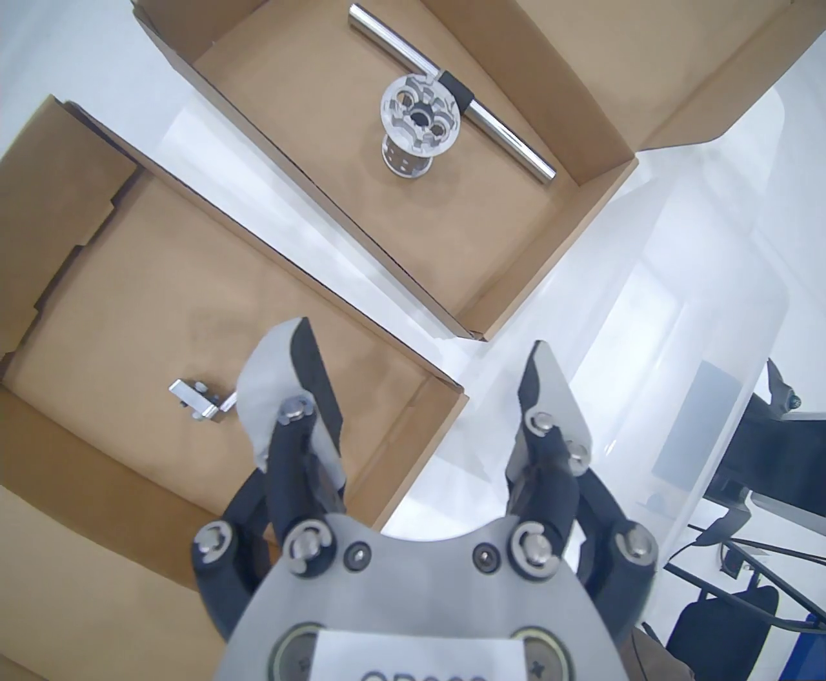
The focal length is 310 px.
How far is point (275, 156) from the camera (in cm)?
22.1
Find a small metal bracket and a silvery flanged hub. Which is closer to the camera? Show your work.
Small metal bracket: at (208, 407), depth ≈ 23.0 cm
Silvery flanged hub: at (420, 112), depth ≈ 20.7 cm
Depths: 20.7 < 23.0
Answer: silvery flanged hub
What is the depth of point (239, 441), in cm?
24.8
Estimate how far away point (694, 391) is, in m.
0.372
